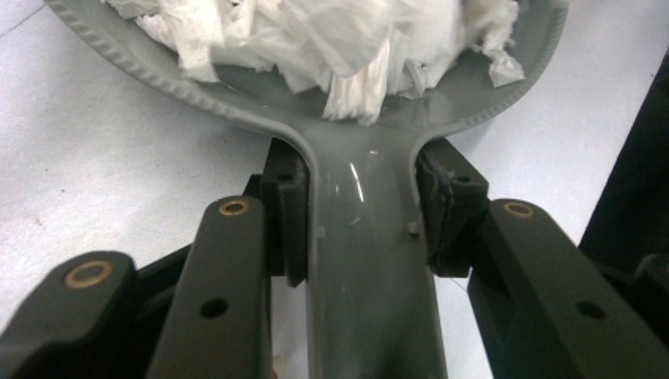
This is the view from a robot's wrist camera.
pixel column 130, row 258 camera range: 64 mm
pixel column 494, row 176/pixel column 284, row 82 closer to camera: Pixel column 284, row 82
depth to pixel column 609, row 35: 166 mm
